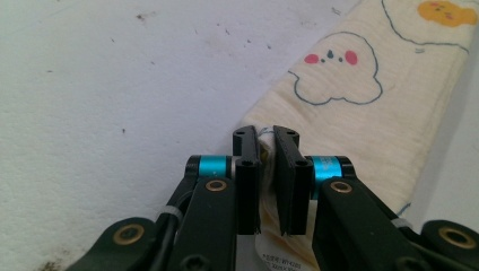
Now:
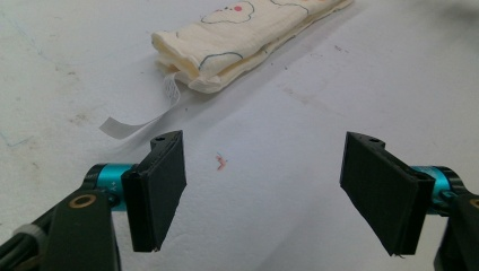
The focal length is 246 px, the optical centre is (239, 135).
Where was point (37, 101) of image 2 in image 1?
out of view
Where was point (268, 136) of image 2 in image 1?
hidden
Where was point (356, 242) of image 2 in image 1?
out of view
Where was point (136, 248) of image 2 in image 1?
on the gripper
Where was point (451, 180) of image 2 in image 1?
on the gripper
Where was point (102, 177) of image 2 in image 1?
on the gripper
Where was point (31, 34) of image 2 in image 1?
out of view
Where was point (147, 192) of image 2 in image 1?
on the gripper
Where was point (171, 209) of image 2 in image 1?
on the gripper
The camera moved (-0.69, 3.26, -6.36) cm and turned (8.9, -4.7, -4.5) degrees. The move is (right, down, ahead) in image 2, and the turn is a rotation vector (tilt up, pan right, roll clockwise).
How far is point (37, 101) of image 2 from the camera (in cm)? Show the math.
In image 1: out of view, so can't triangulate
Estimated depth: about 18.3 cm
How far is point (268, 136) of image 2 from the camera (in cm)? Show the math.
In image 1: hidden, so can't triangulate
Estimated depth: about 18.1 cm
